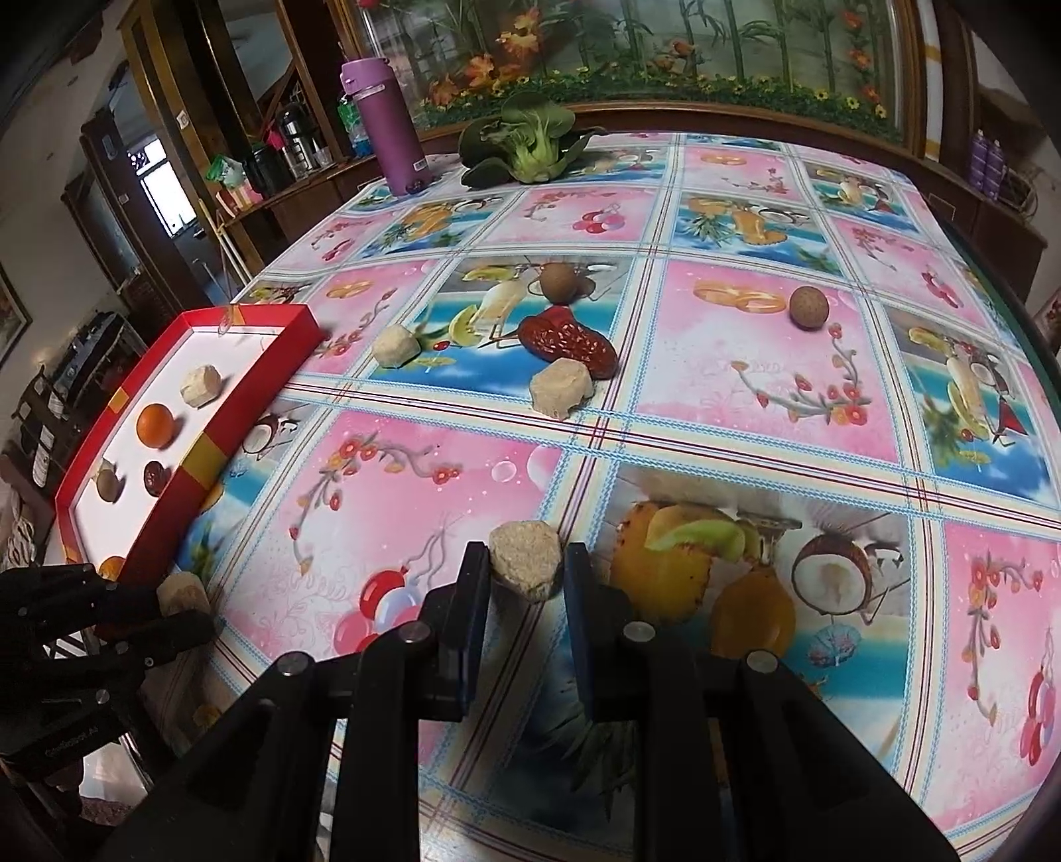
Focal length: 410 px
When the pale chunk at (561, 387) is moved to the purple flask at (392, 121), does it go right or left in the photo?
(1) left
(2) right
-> 1
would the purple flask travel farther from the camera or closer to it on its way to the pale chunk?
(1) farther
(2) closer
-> 2
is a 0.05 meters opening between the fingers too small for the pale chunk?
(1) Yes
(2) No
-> 2
